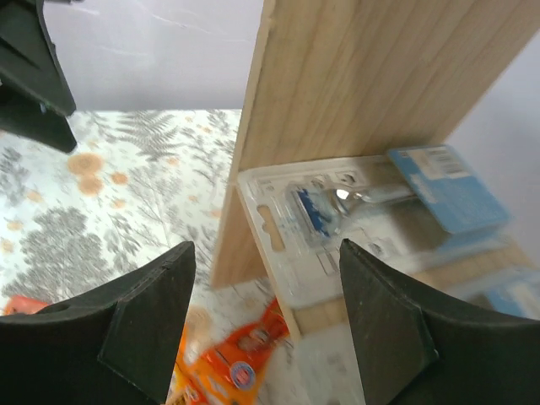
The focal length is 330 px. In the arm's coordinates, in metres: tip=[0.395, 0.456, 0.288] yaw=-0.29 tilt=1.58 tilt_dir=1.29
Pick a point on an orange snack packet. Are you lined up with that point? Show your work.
Orange snack packet: at (228, 373)
Going straight down, the gripper lands at: (208, 376)
Offset right in the picture ≈ 0.019 m
Offset up in the picture ≈ 0.005 m
Picture right, in the arm's axes = (cos(yaw), sin(yaw)) = (cos(-0.29), sin(-0.29)) = (0.958, -0.286)
Picture up, in the arm's axes = (-sin(yaw), cos(yaw)) = (0.286, 0.958)
Move = offset right · picture right + offset up · picture up = 0.019 · (0.958, -0.286) + 0.005 · (0.286, 0.958) = (0.020, -0.001) m
New position = tip + move = (0.395, 0.456) + (0.020, -0.001) = (0.415, 0.455) m
Distance to move = √(0.020² + (-0.001)²) = 0.02002 m
Lined up (within 0.02 m)? 0.02002 ≥ 0.02, so no
